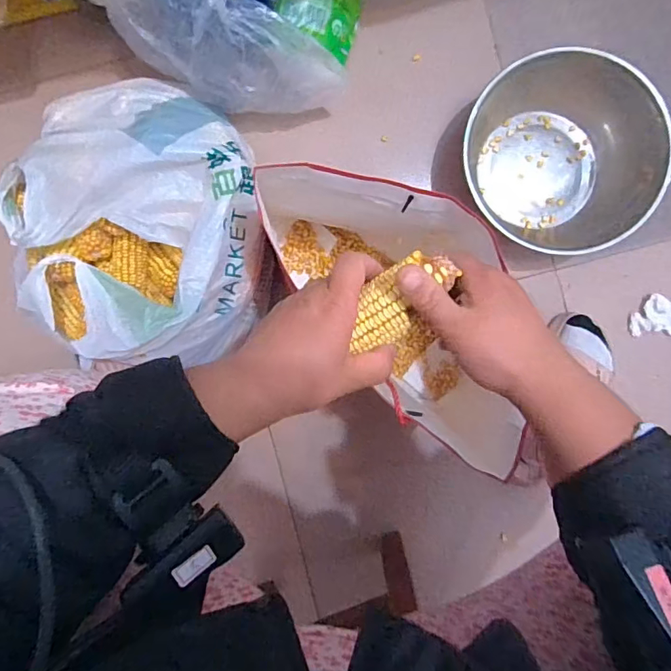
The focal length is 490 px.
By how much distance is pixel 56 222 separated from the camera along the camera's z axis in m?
0.596

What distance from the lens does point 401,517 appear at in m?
0.815

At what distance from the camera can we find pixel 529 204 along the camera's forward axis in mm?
761

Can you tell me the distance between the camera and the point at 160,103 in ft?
1.958

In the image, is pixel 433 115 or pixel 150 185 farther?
pixel 433 115

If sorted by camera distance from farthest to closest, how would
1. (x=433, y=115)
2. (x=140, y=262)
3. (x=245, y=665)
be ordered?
1. (x=433, y=115)
2. (x=140, y=262)
3. (x=245, y=665)

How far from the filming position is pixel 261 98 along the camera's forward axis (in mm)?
645

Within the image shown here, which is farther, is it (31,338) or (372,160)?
(31,338)

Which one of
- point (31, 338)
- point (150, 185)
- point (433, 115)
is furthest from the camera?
point (31, 338)

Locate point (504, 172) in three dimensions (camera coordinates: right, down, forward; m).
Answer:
(0.267, -0.262, 0.755)

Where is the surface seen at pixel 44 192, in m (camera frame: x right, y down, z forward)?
(-0.367, -0.182, 0.592)

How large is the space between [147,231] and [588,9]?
73.3 cm

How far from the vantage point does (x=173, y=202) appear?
58.2 centimetres

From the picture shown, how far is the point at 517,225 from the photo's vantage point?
2.520ft

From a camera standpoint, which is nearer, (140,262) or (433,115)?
(140,262)

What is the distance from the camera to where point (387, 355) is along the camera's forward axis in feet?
1.145

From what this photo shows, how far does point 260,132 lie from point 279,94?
0.387 feet

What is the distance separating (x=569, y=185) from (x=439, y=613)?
0.628 metres

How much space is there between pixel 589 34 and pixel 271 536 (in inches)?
36.59

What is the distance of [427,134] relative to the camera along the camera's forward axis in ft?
2.444

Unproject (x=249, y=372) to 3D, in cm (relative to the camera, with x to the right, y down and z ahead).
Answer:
(-5.5, 2.2, 31.0)

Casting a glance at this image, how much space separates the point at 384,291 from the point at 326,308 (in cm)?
4.5

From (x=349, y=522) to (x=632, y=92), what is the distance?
2.476ft
